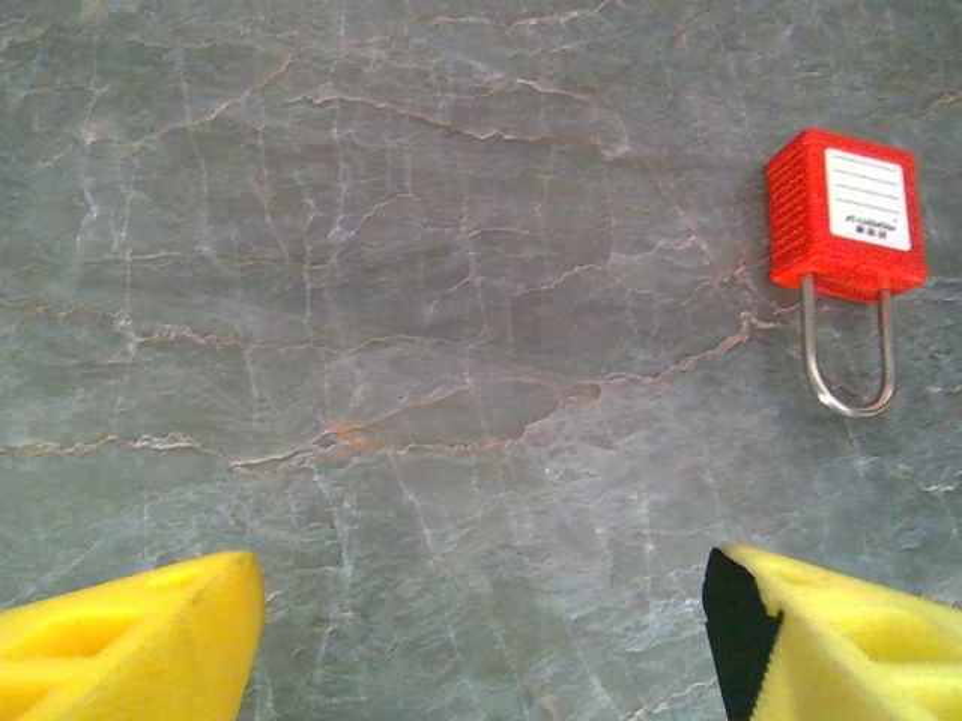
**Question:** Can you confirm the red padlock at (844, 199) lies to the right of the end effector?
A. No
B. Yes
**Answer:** B.

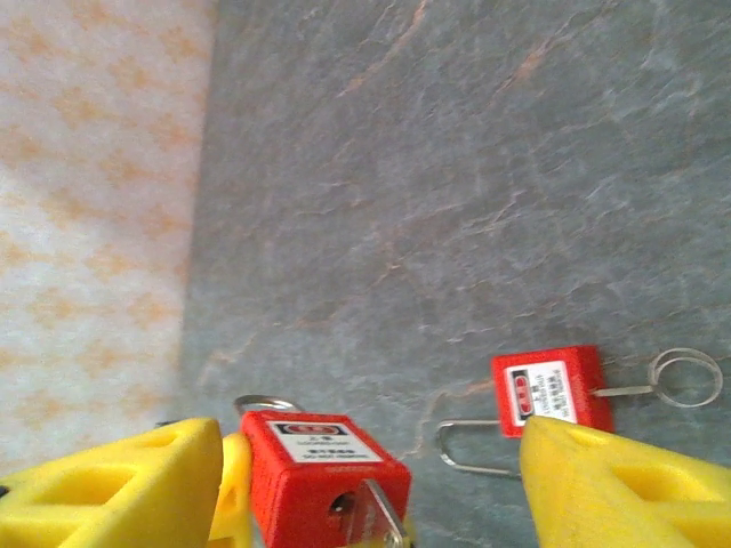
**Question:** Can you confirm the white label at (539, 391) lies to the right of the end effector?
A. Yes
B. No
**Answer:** A.

